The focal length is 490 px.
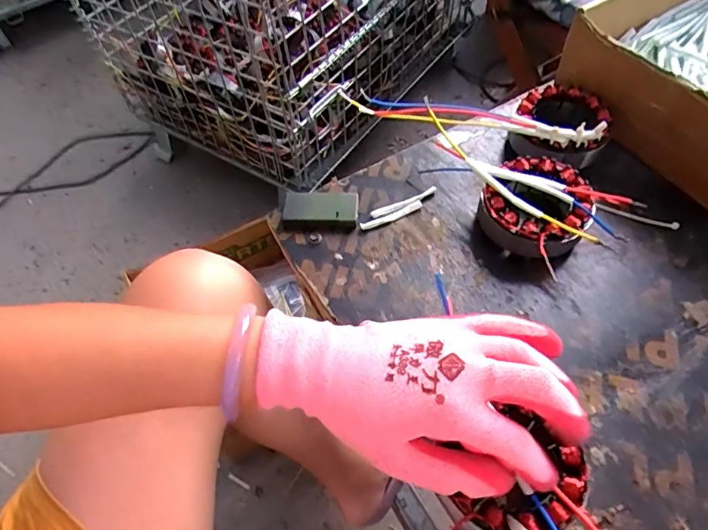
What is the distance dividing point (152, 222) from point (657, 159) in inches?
44.60

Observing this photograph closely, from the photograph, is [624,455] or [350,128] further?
[350,128]

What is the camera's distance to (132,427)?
35.8 centimetres

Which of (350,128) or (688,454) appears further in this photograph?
(350,128)

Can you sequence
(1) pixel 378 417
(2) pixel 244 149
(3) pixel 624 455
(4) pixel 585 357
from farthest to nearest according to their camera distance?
(2) pixel 244 149
(4) pixel 585 357
(3) pixel 624 455
(1) pixel 378 417

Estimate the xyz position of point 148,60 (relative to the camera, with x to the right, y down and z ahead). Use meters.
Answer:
(-0.471, -0.468, 1.092)

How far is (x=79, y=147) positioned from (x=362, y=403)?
1.495 meters

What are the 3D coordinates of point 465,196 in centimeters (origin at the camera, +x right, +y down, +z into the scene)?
(10.3, -6.4, 45.7)

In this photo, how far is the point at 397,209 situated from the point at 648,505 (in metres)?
0.279

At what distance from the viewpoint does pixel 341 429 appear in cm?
26.0

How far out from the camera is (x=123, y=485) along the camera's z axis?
356mm

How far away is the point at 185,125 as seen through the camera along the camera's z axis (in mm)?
1187

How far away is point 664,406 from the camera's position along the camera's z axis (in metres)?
0.344

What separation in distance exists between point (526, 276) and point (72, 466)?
1.240ft

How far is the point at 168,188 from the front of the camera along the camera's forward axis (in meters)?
1.260

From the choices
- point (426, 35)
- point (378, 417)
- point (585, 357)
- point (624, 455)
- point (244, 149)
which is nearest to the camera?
point (378, 417)

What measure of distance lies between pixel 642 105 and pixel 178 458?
495 mm

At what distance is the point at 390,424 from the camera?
9.84 inches

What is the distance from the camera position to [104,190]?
50.42 inches

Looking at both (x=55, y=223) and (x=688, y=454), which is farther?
(x=55, y=223)

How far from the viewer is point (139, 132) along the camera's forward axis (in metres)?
1.382

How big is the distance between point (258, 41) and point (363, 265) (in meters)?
0.735

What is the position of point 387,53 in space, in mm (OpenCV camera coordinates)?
(73, -474, 1094)
